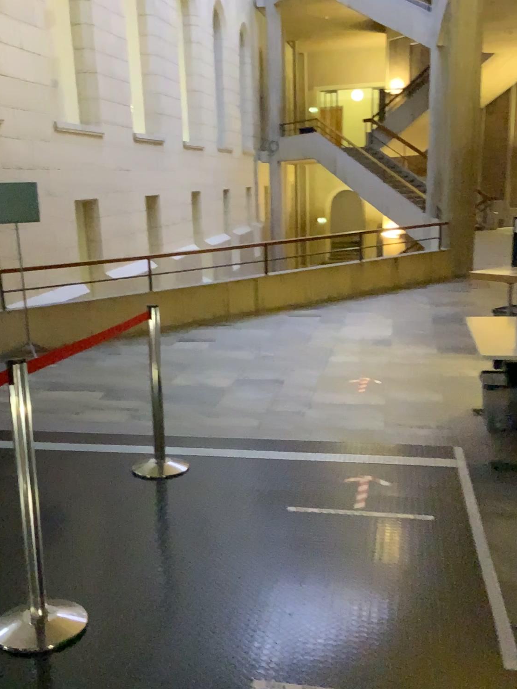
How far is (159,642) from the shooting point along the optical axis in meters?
2.58

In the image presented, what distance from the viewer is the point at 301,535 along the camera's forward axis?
348cm

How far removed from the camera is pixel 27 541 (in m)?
2.66

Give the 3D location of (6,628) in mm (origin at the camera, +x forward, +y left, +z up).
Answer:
(2537, 884, -997)

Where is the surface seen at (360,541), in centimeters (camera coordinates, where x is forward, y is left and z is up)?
(340, -47, -91)

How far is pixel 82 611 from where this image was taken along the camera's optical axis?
9.09 ft

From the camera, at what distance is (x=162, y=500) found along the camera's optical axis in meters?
3.97

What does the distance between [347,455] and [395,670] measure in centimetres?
231

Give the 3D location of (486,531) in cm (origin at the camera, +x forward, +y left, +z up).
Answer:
(360, -110, -91)

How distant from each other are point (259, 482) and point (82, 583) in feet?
4.70

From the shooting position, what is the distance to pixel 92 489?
4157mm

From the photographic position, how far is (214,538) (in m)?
3.45

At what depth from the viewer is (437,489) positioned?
13.3 ft

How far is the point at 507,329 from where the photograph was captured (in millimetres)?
4842

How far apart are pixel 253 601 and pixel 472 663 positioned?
0.84 metres
